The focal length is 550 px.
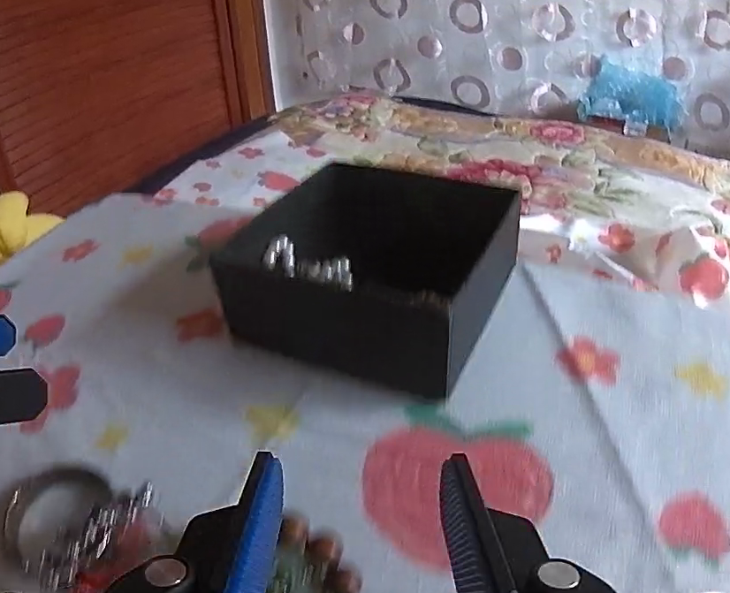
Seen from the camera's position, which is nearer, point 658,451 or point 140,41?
point 658,451

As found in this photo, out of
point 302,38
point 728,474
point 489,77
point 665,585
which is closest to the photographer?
point 665,585

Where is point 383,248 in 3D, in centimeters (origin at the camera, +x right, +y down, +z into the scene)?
(1.2, -3.1, 35.1)

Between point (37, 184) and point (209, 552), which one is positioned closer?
point (209, 552)

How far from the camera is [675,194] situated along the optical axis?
102.0 cm

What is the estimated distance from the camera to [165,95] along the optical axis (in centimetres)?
112.9

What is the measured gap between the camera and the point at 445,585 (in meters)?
0.174

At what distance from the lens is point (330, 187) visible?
347mm

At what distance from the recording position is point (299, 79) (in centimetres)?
228.8

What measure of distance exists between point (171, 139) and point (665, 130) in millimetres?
1562

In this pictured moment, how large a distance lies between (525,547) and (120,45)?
3.879 feet

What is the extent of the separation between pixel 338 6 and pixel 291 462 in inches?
86.75

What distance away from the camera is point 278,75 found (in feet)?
7.579

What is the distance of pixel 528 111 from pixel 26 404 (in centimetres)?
210.7

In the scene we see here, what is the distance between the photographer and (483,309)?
0.271 m

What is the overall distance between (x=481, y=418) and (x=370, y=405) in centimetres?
5.2

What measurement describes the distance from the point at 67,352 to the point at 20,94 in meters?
0.762

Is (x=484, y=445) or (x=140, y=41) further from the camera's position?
(x=140, y=41)

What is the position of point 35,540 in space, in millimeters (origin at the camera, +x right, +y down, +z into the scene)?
(-146, 105, 191)

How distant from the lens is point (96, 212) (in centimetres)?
46.4

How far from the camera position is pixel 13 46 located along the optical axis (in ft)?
2.411

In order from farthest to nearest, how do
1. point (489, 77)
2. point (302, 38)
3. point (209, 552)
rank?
1. point (302, 38)
2. point (489, 77)
3. point (209, 552)

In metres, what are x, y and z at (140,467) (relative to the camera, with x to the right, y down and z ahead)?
(-0.103, 0.077, 0.225)
